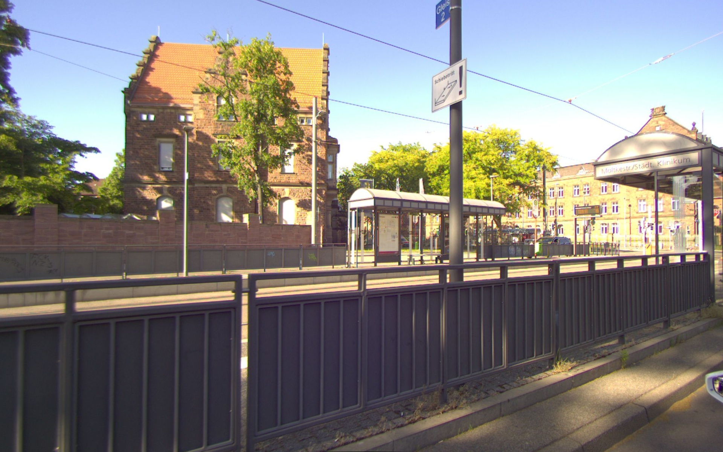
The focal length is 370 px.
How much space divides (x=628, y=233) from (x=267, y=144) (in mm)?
65649

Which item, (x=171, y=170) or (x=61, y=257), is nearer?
(x=61, y=257)

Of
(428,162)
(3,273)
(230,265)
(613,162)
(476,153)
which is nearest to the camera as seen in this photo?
(613,162)

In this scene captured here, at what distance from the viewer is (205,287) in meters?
10.2

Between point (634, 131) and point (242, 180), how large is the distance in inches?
1025

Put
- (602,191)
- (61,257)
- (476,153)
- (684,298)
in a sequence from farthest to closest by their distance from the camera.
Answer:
(602,191), (476,153), (61,257), (684,298)

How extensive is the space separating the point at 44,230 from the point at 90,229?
1656mm

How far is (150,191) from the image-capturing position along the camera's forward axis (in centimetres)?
3259

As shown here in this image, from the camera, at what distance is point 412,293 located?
9395mm

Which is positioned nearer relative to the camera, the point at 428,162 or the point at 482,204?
the point at 482,204

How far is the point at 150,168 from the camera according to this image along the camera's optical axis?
32.6 metres

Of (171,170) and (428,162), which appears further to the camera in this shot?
(428,162)

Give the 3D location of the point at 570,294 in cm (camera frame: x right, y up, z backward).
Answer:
(206, -63, -370)

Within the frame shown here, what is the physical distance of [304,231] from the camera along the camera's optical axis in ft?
84.0

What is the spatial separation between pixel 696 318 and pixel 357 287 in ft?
24.2

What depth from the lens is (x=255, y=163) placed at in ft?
92.7

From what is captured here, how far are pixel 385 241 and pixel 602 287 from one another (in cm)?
1275

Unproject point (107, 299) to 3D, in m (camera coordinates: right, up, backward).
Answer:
(-5.91, -1.56, -8.54)

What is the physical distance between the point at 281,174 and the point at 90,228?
17.4m

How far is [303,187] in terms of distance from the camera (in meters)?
33.5

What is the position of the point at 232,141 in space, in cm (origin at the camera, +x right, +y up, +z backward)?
(-1153, 733, -3258)

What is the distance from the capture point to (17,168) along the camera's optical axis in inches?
936

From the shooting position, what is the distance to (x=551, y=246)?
24.9 m
